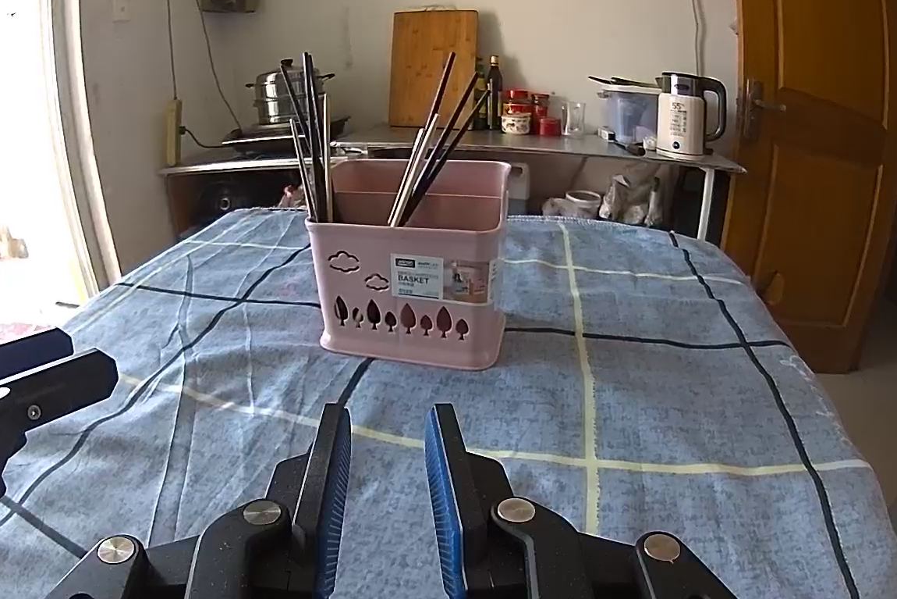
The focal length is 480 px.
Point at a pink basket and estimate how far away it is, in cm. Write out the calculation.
Position in the image: (415, 291)
Opposite edges: (314, 259), (500, 266)
Apparent size = √((500 − 314)² + (266 − 259)²) = 186 px
Physical size ≈ 14.0 cm
Distance = focal length × physical size ÷ apparent size = 480 × 14.0 ÷ 186 = 36.1 cm
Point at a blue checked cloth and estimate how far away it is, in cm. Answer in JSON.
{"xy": [644, 397], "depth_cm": 29.9}
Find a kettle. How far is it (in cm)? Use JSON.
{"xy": [683, 136], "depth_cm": 104.3}
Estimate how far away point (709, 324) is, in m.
0.376
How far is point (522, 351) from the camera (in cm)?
37.4
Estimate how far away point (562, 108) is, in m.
1.411
